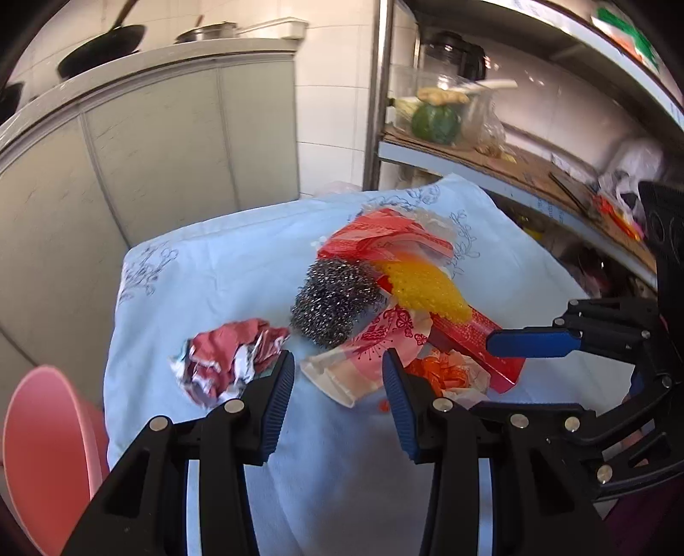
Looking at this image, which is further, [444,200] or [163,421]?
[444,200]

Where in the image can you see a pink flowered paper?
[376, 351]

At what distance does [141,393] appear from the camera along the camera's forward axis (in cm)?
14.8

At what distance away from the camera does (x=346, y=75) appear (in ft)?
2.274

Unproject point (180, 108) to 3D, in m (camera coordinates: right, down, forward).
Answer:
(-0.397, -0.453, 0.447)

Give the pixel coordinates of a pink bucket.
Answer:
(43, 454)

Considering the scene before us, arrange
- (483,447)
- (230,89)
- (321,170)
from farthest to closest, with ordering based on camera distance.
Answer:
(321,170) > (230,89) > (483,447)

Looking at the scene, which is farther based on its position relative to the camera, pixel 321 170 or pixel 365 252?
pixel 321 170

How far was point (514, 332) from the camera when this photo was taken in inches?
4.98

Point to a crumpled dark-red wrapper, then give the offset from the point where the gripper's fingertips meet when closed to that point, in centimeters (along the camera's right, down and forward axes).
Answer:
[230,358], offset (-6.3, 0.4, 0.8)

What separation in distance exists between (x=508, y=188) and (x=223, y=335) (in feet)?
1.716

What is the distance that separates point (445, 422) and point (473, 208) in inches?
13.34

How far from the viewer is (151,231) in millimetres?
538

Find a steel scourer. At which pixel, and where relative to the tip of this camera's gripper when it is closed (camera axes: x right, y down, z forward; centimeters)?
(337, 299), offset (-0.1, -2.9, 3.9)

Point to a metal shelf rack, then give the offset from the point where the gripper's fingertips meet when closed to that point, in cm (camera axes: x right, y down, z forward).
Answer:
[513, 153], offset (45.6, -39.5, 38.3)

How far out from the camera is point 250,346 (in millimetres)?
143

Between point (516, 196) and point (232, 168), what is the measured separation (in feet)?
2.565

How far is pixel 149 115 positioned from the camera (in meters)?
0.381

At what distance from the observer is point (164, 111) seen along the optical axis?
41.3 centimetres

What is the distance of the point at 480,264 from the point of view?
26.5cm

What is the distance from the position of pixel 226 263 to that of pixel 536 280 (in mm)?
350

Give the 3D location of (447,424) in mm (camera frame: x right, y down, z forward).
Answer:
(32, 40, 67)
